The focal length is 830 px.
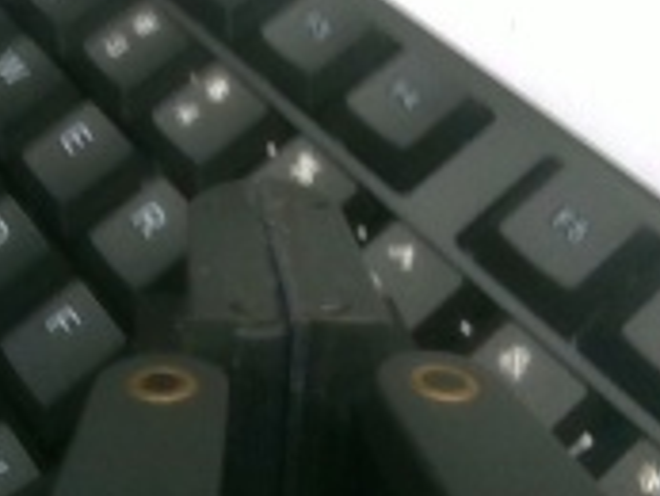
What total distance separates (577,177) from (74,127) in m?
0.07

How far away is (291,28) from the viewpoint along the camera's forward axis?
128 millimetres

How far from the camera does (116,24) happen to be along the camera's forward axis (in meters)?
0.13

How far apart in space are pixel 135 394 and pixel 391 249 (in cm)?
5.3

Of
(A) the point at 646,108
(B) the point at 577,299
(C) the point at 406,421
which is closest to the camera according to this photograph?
(C) the point at 406,421

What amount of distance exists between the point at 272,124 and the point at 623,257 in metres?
0.05

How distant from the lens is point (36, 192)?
0.12 metres

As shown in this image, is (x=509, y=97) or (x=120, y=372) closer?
(x=120, y=372)

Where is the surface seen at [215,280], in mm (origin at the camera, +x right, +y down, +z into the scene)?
(-11, 3, 80)

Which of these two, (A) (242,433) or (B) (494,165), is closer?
(A) (242,433)

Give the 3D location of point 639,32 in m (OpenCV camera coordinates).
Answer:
(0.054, -0.039, 0.156)

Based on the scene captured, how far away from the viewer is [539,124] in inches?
4.89

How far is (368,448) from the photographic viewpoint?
0.07m

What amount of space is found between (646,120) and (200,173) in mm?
77

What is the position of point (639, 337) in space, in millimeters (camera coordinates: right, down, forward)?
(36, 10, 108)

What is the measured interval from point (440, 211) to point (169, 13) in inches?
2.18

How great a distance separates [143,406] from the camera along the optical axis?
0.213 feet

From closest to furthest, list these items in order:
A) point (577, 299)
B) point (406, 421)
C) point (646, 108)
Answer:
point (406, 421) < point (577, 299) < point (646, 108)

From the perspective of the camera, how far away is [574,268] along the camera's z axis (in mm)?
111

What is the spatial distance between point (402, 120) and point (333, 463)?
0.06 m

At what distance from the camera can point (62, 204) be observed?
11.7 centimetres

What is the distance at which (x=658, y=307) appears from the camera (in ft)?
0.36
